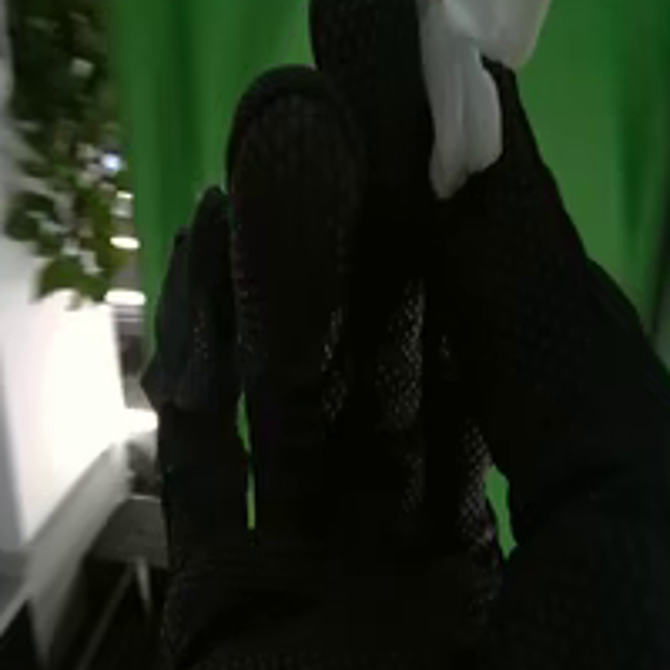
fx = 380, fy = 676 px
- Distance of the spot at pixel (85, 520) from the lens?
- 318 centimeters.
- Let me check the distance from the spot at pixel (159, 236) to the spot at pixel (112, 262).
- 167 centimeters.
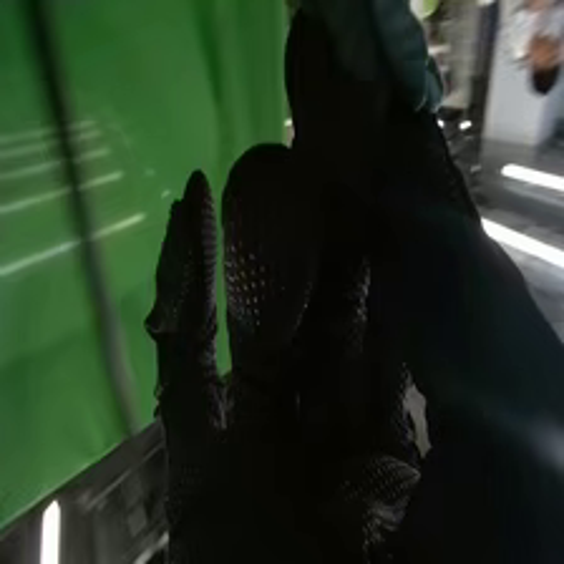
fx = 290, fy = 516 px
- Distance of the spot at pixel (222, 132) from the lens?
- 126 centimeters.
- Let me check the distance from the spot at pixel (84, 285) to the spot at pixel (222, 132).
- 65 centimeters.
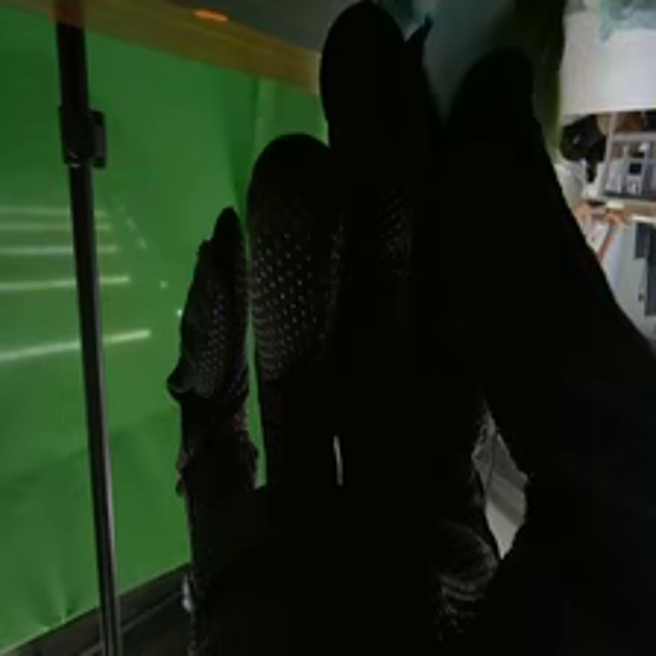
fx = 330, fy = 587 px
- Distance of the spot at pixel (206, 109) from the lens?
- 118 centimeters.
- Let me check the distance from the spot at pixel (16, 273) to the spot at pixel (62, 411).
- 27 centimeters.
